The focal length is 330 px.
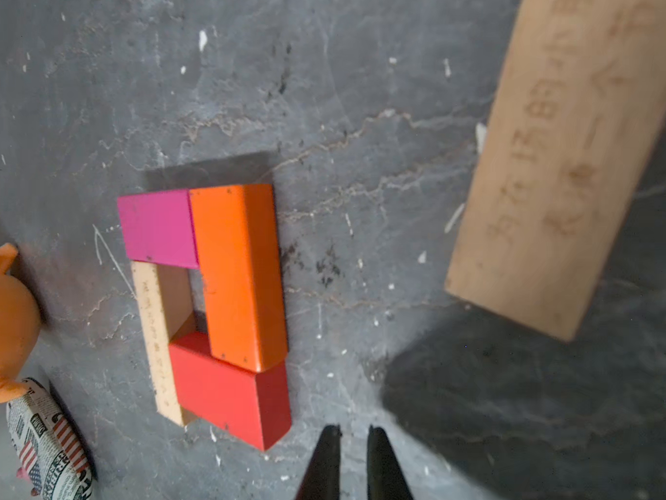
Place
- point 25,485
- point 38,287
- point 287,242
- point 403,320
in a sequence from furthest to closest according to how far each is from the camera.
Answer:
point 25,485
point 38,287
point 287,242
point 403,320

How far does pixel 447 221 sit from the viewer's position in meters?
0.081

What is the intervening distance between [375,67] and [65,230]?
27.3 centimetres

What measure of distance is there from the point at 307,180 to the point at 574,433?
95mm

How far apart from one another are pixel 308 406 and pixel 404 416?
0.041 meters

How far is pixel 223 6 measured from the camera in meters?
0.117

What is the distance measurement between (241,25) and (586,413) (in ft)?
0.469

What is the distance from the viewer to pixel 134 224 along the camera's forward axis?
15.2cm

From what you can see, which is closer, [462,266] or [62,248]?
[462,266]

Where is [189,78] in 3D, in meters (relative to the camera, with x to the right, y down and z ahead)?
(-0.056, -0.063, 0.135)

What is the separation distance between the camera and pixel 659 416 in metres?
0.061

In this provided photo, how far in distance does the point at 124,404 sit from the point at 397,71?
27.7 cm

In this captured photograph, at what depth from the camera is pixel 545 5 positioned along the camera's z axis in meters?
0.051

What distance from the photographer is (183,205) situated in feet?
0.411

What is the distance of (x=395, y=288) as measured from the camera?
94 mm

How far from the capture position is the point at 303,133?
0.105m

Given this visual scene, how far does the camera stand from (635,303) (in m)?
0.060

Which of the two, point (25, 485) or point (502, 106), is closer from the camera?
point (502, 106)

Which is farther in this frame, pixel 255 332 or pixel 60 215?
pixel 60 215

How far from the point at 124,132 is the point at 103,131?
0.081 ft

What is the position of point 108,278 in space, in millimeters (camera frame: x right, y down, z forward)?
(-145, 18, 225)

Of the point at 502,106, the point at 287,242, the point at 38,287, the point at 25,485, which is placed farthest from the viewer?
the point at 25,485

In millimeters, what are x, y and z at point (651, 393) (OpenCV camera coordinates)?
(64, 27, 61)
